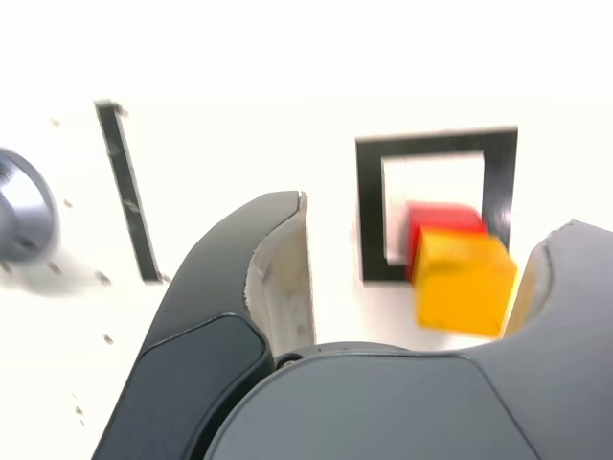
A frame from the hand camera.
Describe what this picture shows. A dark gray gripper is above a bright white surface with a yellow-orange cube next to a red one, a black square outline, a black strip and a blurry gray round object at the left edge.
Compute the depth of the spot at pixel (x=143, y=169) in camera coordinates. Around 285 millimeters.
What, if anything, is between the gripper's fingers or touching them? A yellow-orange cube, by the right finger
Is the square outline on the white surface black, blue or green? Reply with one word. Black
